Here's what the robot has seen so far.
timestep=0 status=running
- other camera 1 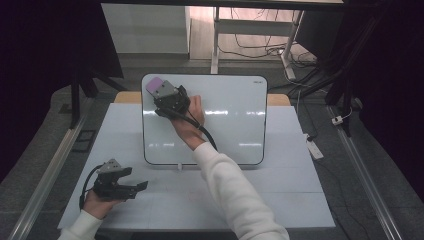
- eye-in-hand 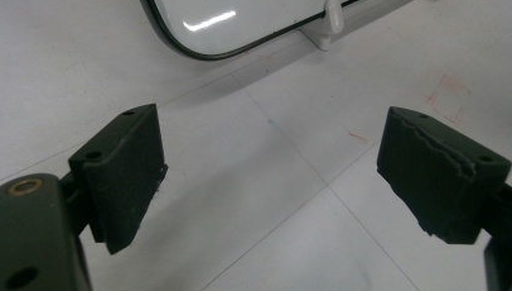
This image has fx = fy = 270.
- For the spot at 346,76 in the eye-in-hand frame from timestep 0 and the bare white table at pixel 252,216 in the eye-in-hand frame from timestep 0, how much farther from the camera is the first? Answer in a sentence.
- The spot at 346,76 in the eye-in-hand frame from timestep 0 is farther by 6.0 cm.
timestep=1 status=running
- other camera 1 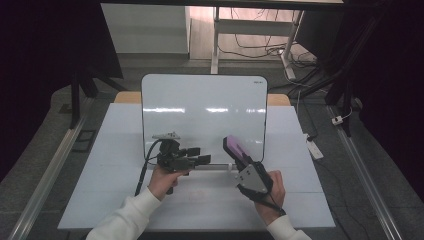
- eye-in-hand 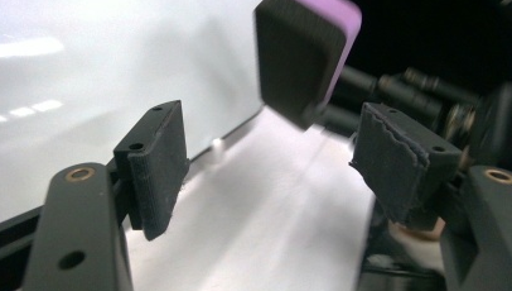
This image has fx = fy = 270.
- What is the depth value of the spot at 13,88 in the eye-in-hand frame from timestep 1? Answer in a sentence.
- The camera is 10.5 cm from the spot at 13,88 in the eye-in-hand frame from timestep 1.
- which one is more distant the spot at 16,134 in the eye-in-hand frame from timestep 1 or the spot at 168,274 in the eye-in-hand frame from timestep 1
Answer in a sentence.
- The spot at 168,274 in the eye-in-hand frame from timestep 1 is further away.
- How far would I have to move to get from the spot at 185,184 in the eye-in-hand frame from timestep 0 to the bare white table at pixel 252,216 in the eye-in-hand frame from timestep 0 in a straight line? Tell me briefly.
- Straight line: 3.8 cm.
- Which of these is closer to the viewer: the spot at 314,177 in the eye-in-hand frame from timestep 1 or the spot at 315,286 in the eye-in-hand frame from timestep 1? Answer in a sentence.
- It's the spot at 315,286 in the eye-in-hand frame from timestep 1.
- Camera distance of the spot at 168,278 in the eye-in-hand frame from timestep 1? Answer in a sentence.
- I'd say 18.1 cm.
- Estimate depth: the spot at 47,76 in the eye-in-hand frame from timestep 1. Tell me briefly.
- Estimated at 11.4 cm.
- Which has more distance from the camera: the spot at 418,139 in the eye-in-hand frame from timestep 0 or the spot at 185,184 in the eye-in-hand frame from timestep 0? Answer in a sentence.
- My answer is the spot at 185,184 in the eye-in-hand frame from timestep 0.
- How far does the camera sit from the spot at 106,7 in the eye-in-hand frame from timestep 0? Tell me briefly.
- 18.5 cm or so.
